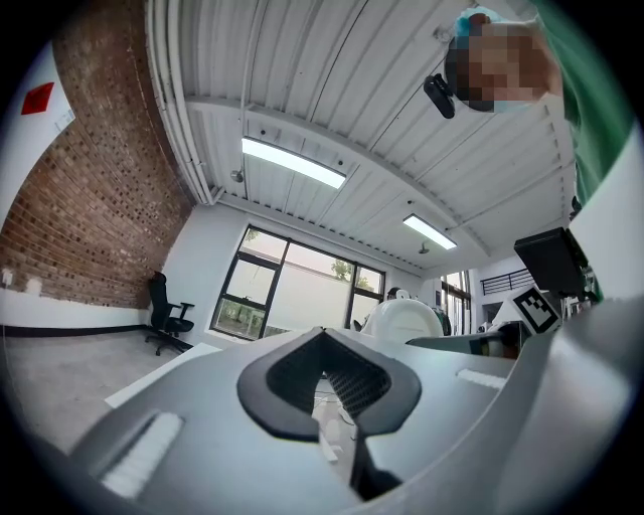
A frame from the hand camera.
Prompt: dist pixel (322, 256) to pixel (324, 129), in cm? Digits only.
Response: 260.3

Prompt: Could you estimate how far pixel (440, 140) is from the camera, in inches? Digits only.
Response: 44.6

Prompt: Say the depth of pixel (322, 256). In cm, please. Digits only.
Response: 355.9

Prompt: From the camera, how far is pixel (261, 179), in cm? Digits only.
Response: 229.6

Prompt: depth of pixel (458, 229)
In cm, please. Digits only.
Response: 201.3

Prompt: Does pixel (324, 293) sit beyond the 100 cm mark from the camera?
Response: yes

